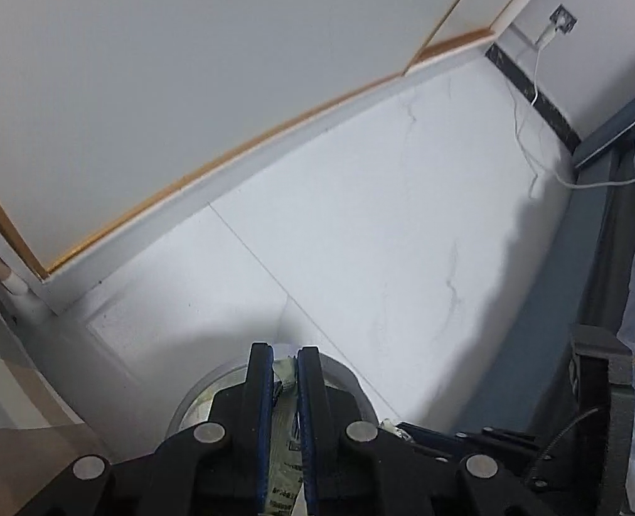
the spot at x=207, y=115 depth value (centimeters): 39.5
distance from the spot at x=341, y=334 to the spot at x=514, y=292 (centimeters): 45.9
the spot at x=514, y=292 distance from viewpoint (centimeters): 80.9
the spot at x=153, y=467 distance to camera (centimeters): 6.1
